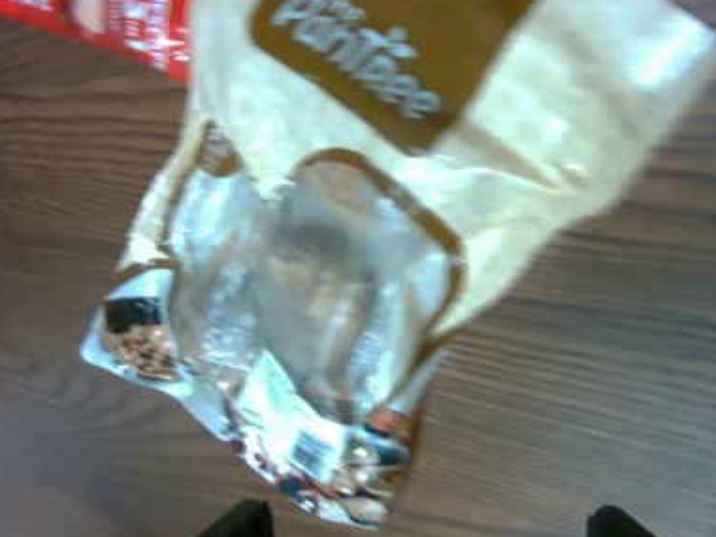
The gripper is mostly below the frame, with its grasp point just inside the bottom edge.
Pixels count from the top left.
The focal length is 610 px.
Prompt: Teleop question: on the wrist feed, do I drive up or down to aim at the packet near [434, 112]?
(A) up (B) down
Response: (A) up

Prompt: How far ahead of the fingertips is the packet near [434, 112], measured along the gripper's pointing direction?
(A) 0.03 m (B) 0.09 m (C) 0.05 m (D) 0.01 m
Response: (B) 0.09 m

